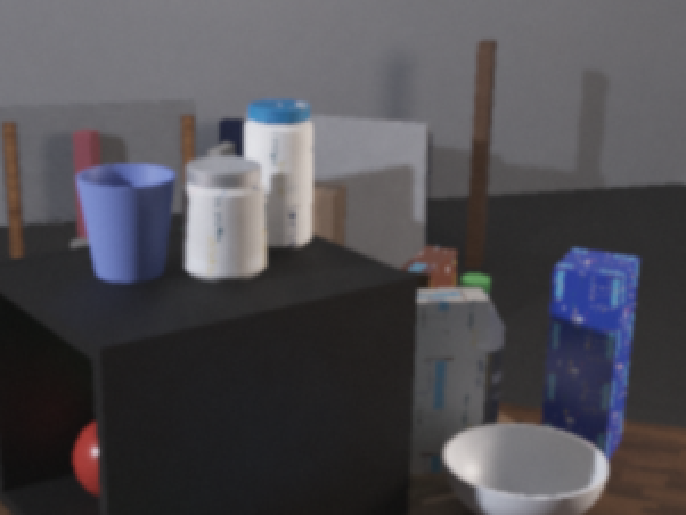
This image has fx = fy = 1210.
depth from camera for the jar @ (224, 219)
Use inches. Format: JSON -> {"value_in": 41.3}
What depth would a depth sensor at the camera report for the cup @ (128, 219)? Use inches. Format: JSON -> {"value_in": 40.9}
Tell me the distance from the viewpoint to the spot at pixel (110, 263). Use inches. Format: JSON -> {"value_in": 41.7}
